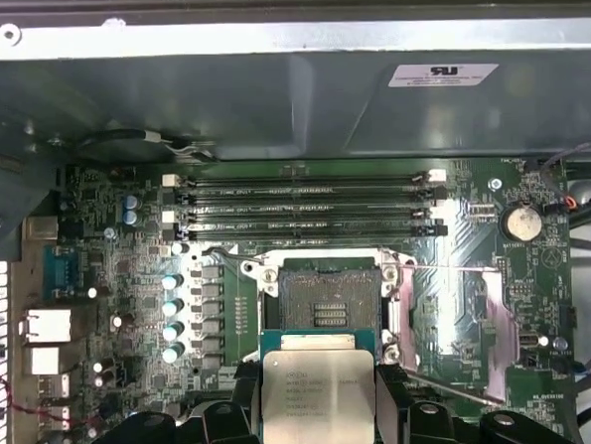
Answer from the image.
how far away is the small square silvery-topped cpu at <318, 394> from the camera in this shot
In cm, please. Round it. It's roughly 14 cm from the lens.
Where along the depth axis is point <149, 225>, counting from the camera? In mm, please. Its depth is about 235 mm.
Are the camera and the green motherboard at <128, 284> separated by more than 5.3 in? yep
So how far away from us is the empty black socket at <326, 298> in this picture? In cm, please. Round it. Estimated at 23 cm.
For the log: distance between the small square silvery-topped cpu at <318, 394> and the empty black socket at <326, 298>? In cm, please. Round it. Close to 9 cm.
